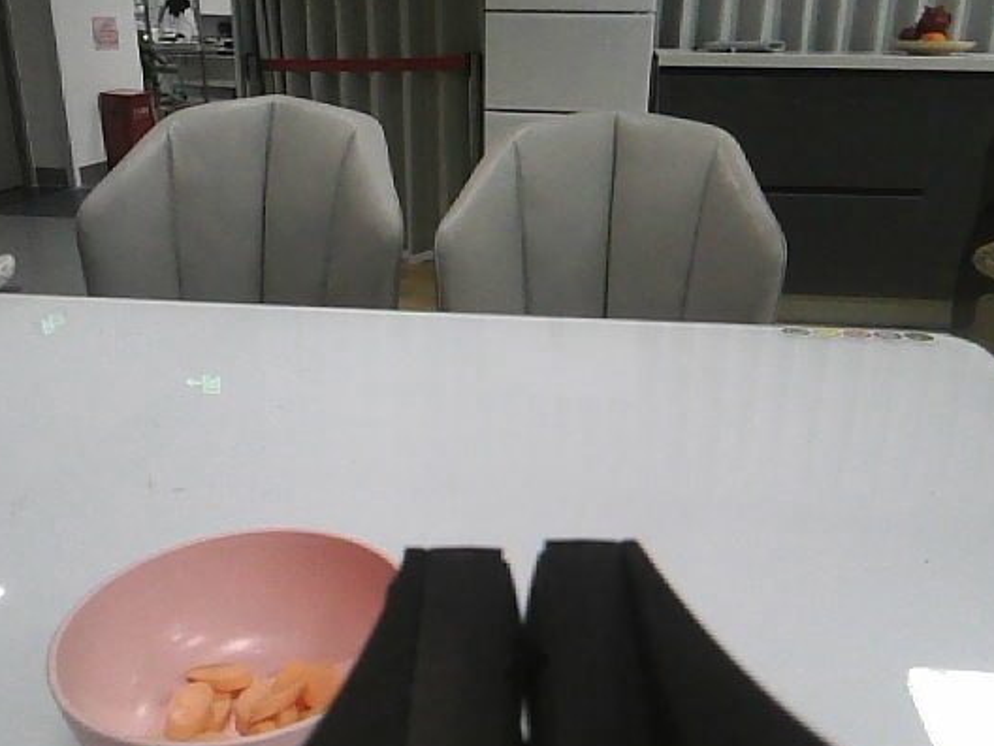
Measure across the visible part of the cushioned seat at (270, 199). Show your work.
Physical size ≈ 44.5 cm
Edge pixels: (90, 192), (398, 204)
Apparent size = sqrt((398 - 90)^2 + (204 - 192)^2) = 308 px
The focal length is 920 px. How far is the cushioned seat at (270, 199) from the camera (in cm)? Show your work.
Depth = focal length * physical size / apparent size = 920 * 44.5 / 308 = 132.9 cm
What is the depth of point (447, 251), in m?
1.260
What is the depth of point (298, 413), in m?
0.692
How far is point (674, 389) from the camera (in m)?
0.748
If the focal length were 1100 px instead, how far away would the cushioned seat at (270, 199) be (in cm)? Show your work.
Depth = focal length * physical size / apparent size = 1100 * 44.5 / 308 = 158.9 cm
